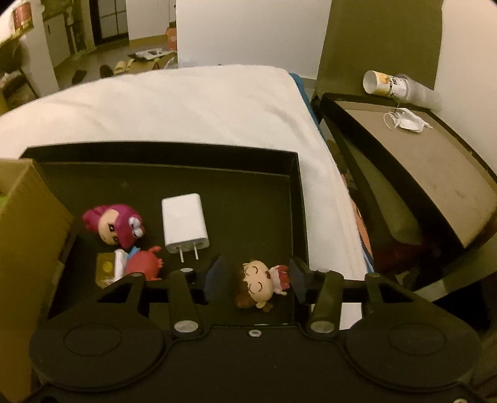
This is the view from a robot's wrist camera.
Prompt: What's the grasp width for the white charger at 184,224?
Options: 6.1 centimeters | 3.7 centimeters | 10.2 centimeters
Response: 3.7 centimeters

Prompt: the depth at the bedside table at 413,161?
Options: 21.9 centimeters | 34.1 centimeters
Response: 34.1 centimeters

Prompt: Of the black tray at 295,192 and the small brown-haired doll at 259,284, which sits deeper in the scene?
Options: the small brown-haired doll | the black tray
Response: the black tray

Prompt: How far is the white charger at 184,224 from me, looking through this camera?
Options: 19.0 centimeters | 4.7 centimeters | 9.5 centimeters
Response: 19.0 centimeters

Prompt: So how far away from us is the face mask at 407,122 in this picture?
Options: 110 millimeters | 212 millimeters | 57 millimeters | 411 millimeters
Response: 411 millimeters

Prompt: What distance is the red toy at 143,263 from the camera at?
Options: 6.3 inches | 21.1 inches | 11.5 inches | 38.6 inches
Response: 6.3 inches

